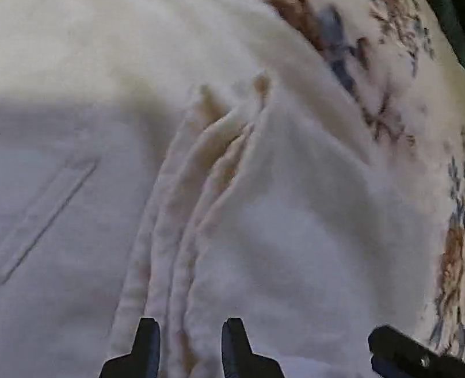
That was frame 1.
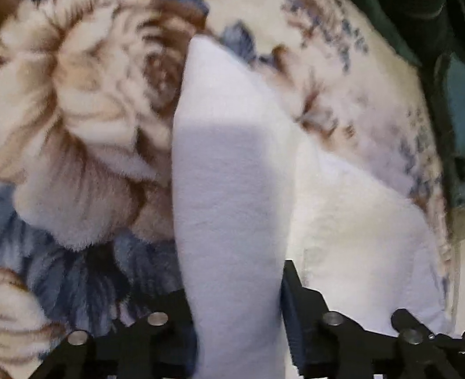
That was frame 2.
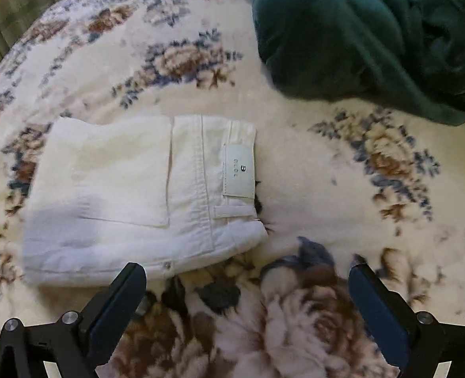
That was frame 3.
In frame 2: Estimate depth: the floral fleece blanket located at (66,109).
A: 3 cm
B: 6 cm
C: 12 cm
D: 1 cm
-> C: 12 cm
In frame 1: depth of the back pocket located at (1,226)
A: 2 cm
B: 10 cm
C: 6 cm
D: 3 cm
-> B: 10 cm
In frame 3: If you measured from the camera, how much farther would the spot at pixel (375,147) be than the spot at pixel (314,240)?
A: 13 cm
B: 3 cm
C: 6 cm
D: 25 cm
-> C: 6 cm
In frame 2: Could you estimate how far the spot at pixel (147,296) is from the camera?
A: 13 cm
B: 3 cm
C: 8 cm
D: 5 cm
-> A: 13 cm
